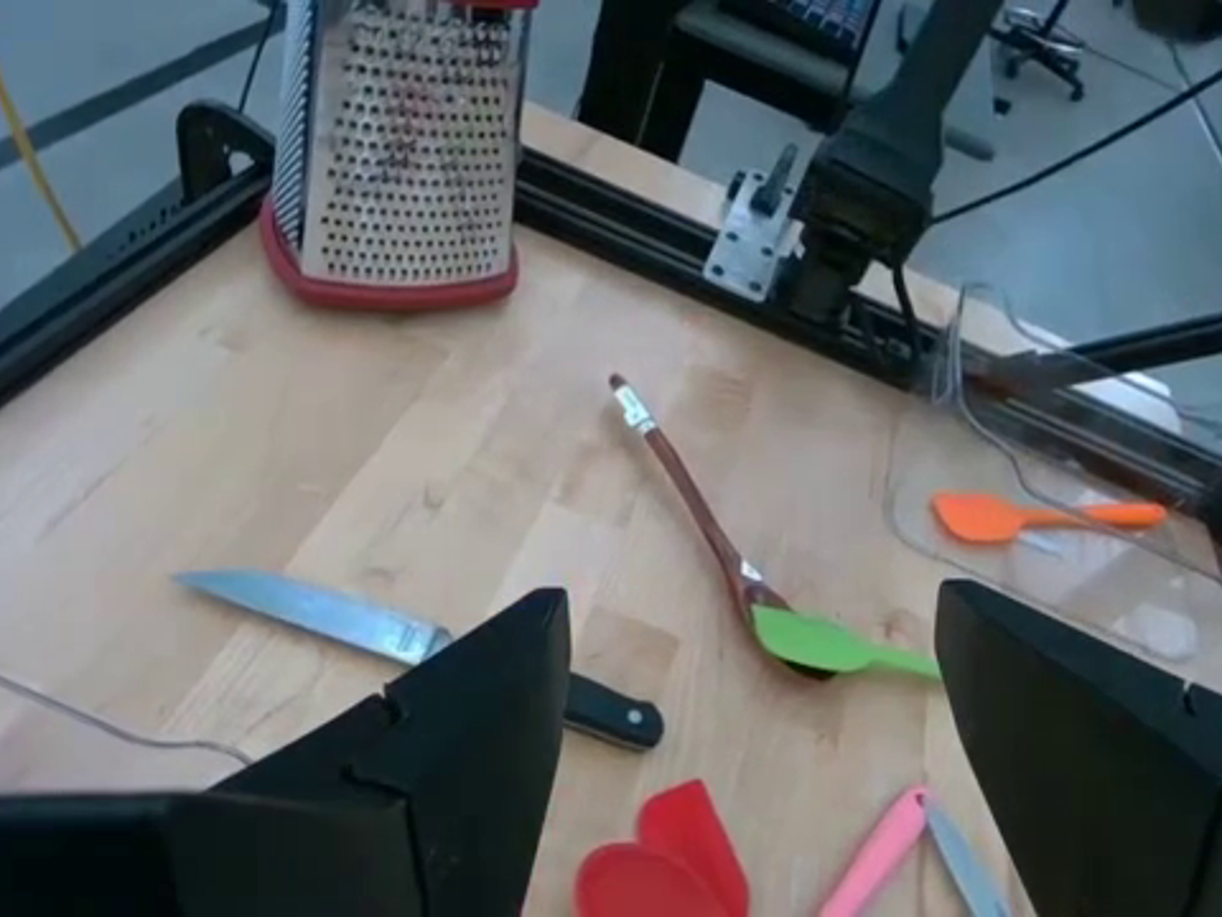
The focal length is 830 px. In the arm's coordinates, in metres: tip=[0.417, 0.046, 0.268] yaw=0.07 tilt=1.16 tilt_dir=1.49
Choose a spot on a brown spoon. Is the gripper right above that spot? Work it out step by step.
Brown spoon: at (726, 556)
Spot straight below the gripper: below the image
Error right in the image: about 0.103 m
Error up in the image: about 0.225 m
Image right, in the arm's axes = (cos(yaw), sin(yaw)) = (cos(0.07), sin(0.07)) = (0.998, 0.070)
Image up, in the arm's axes = (-sin(yaw), cos(yaw)) = (-0.070, 0.998)
Move = error right * image right + error up * image up = 0.103 * (0.998, 0.070) + 0.225 * (-0.070, 0.998) = (0.087, 0.232) m
New position = tip + move = (0.417, 0.046) + (0.087, 0.232) = (0.504, 0.278) m
Distance to move = sqrt(0.087^2 + 0.232^2) = 0.248 m
Lined up (within 0.02 m)? 0.248 >= 0.02, so no
